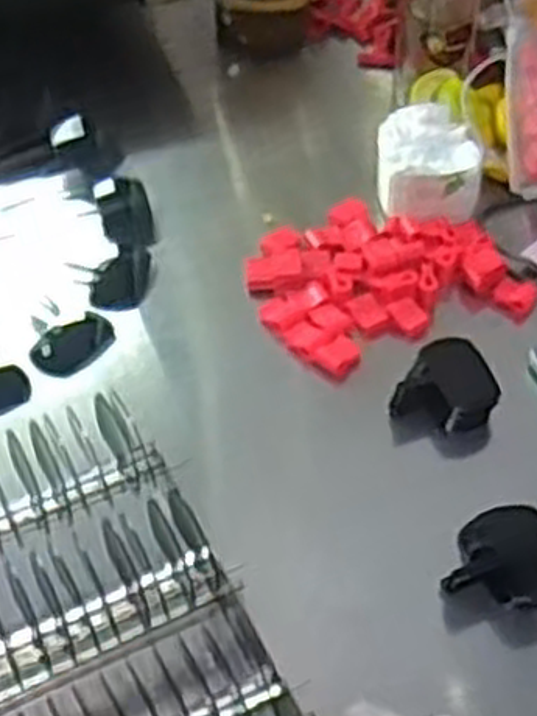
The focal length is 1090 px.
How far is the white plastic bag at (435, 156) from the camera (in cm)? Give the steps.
Edge pixels: (429, 103), (429, 219)
True size ≈ 8.7 cm
Size in the image = 219 − 103 = 116 px
Depth = focal length × true size ÷ size in the image = 1090 × 8.7 ÷ 116 = 81.8 cm
